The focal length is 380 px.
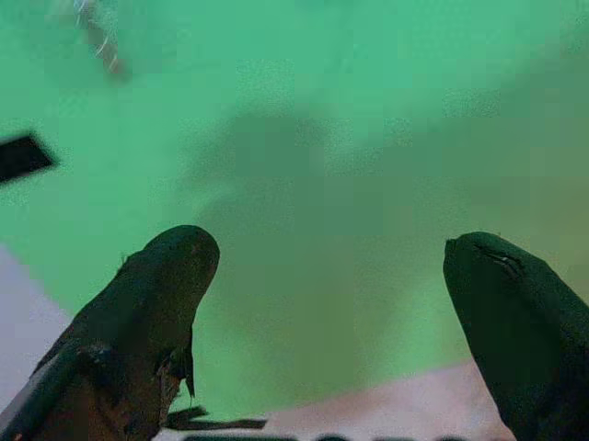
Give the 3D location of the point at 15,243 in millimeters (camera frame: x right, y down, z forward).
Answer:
(-127, 10, 167)

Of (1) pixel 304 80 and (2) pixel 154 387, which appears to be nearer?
(2) pixel 154 387

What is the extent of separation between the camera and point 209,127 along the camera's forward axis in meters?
0.147

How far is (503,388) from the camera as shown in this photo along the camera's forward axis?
0.074m

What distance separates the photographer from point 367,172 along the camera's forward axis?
16.8 centimetres

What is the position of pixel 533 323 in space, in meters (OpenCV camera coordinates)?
(0.042, 0.019, 0.067)

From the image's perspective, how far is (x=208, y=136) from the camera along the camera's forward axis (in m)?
0.149

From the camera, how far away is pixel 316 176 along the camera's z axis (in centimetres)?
16.6

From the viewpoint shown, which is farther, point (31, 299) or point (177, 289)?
point (31, 299)

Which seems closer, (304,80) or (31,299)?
(304,80)

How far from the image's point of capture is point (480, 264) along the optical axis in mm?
84

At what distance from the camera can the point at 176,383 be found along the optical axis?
76 mm

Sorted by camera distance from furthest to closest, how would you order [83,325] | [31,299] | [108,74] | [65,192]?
[31,299], [65,192], [108,74], [83,325]

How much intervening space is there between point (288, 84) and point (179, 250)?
8.5 centimetres

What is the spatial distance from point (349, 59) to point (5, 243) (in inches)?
6.61

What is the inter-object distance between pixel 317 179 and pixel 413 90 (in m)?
0.054

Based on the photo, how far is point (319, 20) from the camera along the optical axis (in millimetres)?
131

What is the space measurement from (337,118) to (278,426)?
0.259 metres

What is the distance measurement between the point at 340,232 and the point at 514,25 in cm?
11.0

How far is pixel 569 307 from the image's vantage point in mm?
65

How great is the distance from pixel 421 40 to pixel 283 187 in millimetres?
79

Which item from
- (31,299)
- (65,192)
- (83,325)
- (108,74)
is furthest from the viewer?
(31,299)

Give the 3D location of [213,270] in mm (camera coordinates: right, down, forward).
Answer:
(-23, 14, 101)
